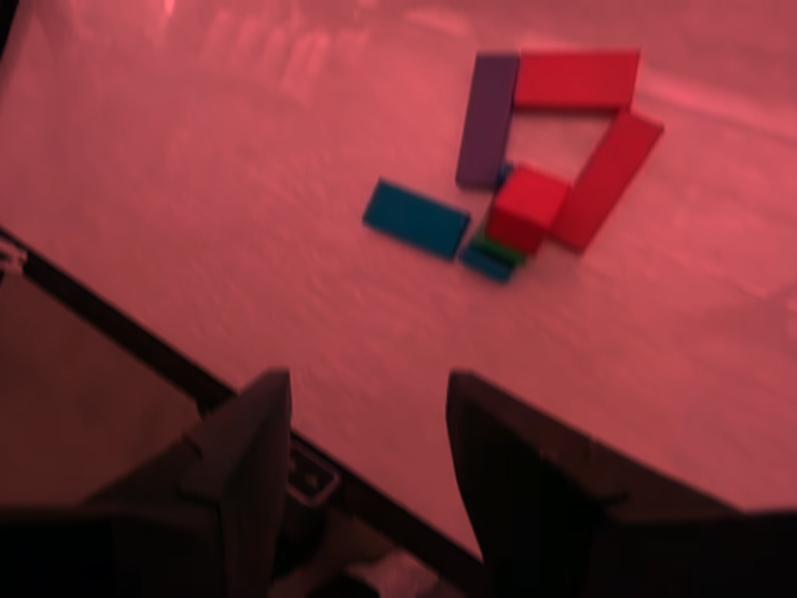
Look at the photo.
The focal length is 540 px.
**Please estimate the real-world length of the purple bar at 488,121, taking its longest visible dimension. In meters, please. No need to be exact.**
0.08 metres

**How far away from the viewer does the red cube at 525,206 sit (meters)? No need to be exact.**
0.26 metres

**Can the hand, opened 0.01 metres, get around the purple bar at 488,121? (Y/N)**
N

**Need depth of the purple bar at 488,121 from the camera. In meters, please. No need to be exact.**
0.31 metres

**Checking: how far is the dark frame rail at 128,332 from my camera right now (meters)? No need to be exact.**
0.43 metres

